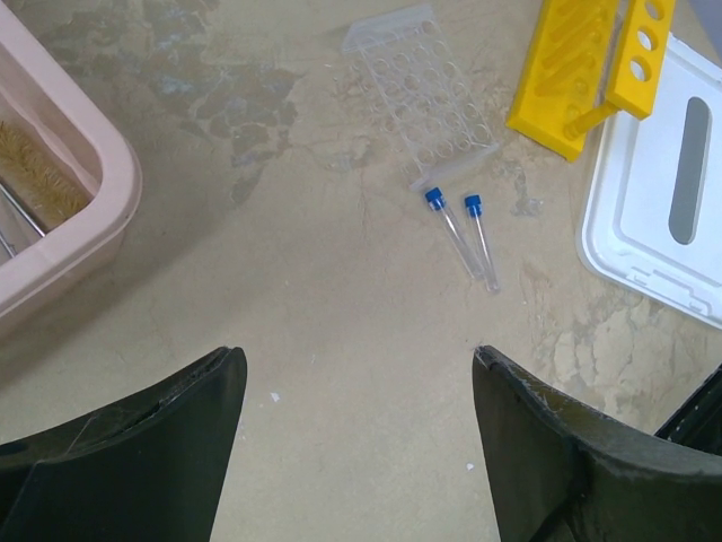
Measured sideways from the fingers, the position of the yellow holed rack at (556, 113) is 17cm right.
Measured against the claw, the pink bin at (38, 95) lies left.
Relative to the end effector, the blue cap at (473, 202) falls on the right.
Along the gripper's pointing direction, the blue cap at (473, 202) lies ahead of the fingertips by 24cm.
